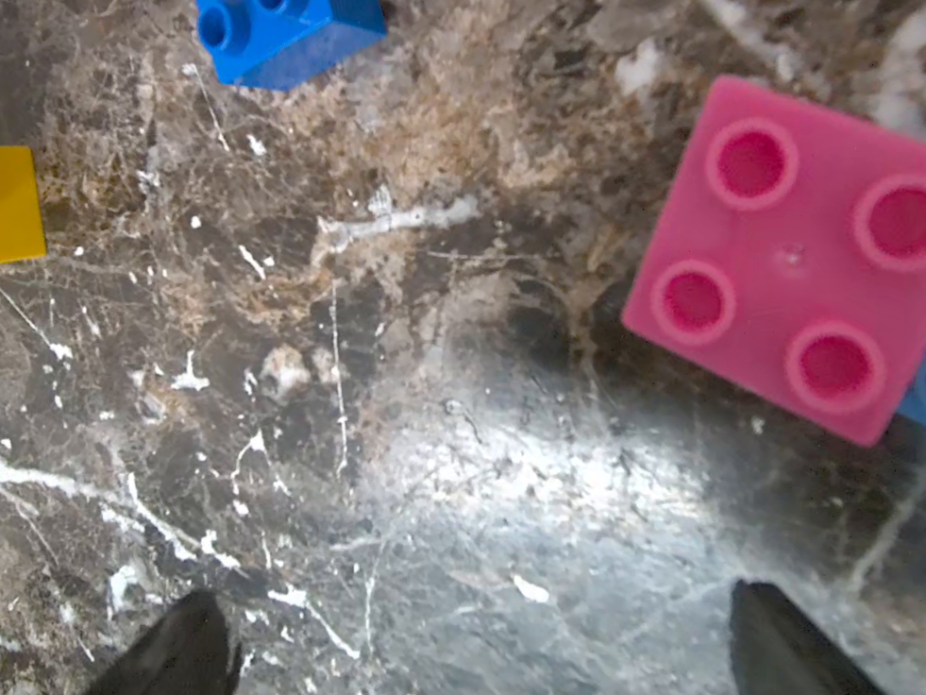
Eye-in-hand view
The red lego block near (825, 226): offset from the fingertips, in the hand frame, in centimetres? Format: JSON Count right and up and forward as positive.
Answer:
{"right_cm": 3.8, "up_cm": 5.9, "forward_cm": 0.3}
